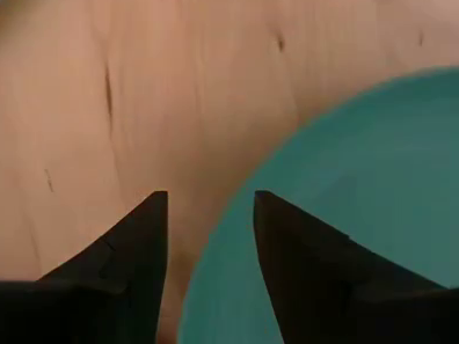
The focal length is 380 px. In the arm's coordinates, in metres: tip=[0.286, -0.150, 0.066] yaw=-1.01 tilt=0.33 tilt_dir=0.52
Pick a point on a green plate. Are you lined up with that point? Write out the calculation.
Green plate: pixel (412, 169)
Where the gripper would land: (193, 175)
Gap right in the picture ≈ 0.106 m
Gap up in the picture ≈ 0.003 m
Picture right, in the arm's axes = (cos(yaw), sin(yaw)) = (cos(-1.01), sin(-1.01)) = (0.532, -0.847)
Picture up, in the arm's axes = (-sin(yaw), cos(yaw)) = (0.847, 0.532)
Move = gap right × picture right + gap up × picture up = 0.106 × (0.532, -0.847) + 0.003 × (0.847, 0.532) = (0.059, -0.088) m
New position = tip + move = (0.286, -0.150) + (0.059, -0.088) = (0.345, -0.238) m
Length of the move = √(0.059² + (-0.088)²) = 0.106 m
Lined up (within 0.02 m)? 0.106 ≥ 0.02, so no
